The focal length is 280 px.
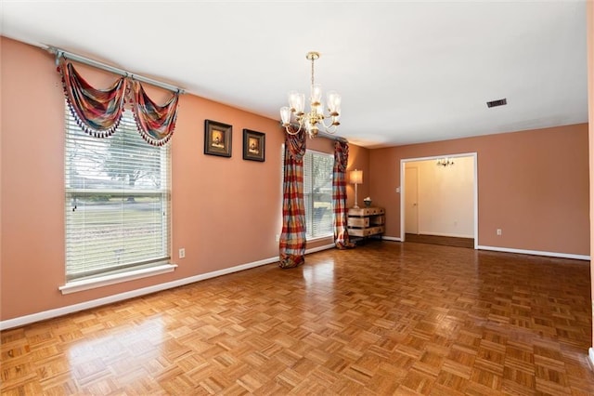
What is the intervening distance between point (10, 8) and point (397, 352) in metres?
3.58

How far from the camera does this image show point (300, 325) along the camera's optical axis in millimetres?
2381

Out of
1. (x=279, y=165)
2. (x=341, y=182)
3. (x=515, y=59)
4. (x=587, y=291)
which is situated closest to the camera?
(x=515, y=59)

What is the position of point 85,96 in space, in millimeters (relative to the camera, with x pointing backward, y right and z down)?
(-2590, -1938, -933)

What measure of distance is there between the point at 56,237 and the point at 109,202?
1.74 feet

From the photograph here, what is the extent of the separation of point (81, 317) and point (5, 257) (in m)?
0.77

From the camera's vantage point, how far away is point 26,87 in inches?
93.7

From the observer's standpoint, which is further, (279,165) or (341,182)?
(341,182)

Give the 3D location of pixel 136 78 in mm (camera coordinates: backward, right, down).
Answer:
(-2979, -1690, -1259)

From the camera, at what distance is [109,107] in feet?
8.95

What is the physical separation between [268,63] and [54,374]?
2830mm

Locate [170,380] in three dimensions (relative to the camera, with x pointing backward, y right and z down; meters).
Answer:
(-1.67, -0.75, 1.08)

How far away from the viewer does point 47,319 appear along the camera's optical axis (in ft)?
8.12

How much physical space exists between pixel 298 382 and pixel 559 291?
3365 millimetres

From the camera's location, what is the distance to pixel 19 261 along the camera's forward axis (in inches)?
92.6

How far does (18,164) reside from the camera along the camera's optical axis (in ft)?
7.67

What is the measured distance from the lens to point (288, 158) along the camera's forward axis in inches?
184

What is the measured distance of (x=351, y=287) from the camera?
3377mm

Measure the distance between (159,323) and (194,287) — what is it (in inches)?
37.8

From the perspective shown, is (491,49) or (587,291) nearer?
(491,49)

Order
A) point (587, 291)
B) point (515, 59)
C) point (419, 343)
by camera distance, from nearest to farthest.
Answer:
1. point (419, 343)
2. point (515, 59)
3. point (587, 291)

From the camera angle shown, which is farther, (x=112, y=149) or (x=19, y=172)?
(x=112, y=149)

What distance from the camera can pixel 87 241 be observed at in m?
2.74
